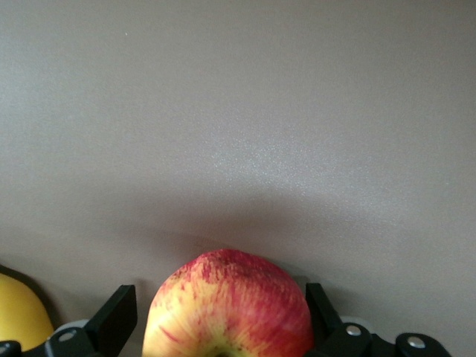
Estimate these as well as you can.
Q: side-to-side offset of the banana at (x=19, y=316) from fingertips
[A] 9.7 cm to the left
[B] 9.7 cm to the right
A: [A]
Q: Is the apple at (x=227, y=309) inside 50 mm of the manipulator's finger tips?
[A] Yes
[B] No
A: [B]
